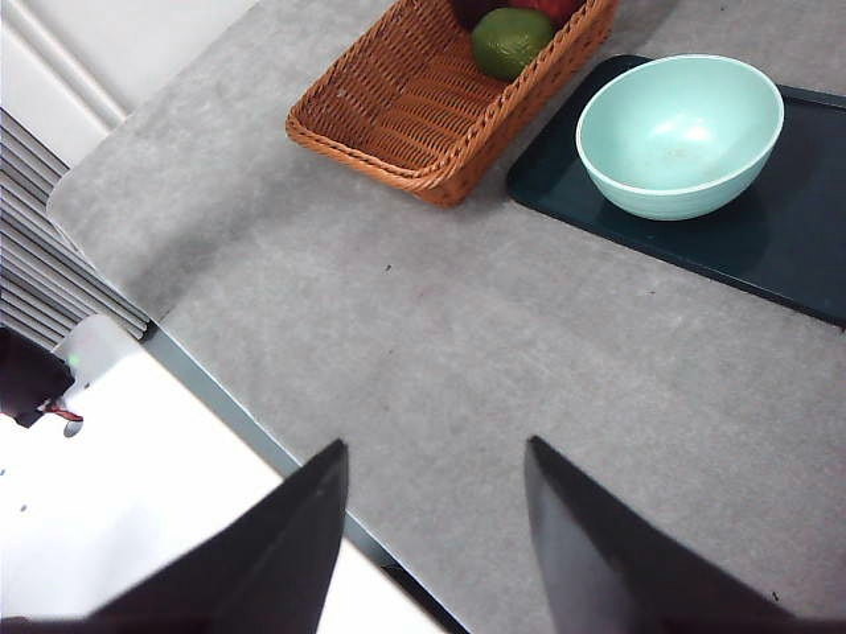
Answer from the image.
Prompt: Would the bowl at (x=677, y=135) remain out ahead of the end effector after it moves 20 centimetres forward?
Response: yep

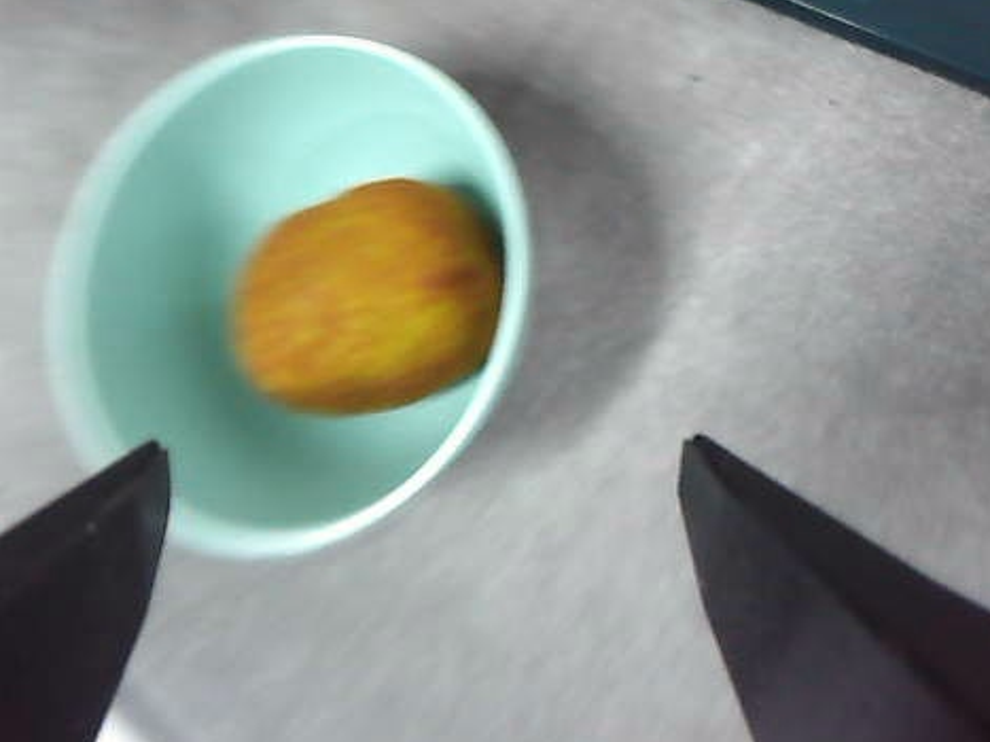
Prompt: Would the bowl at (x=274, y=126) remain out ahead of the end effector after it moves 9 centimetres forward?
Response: yep

